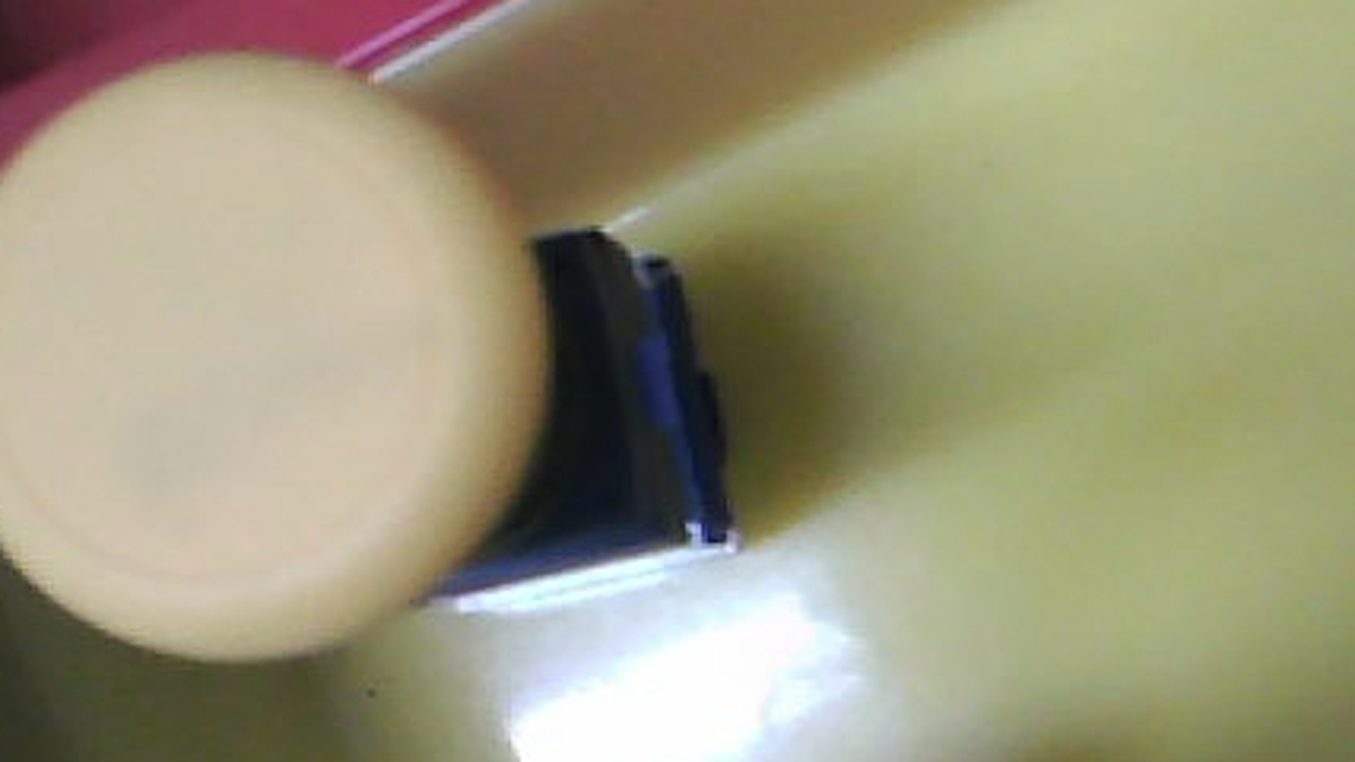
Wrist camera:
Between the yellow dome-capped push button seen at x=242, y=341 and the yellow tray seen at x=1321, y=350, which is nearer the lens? yellow dome-capped push button
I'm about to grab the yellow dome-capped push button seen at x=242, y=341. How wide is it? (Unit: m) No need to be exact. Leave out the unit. 0.04
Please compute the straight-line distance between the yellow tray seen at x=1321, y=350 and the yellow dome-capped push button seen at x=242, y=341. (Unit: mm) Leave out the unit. 114
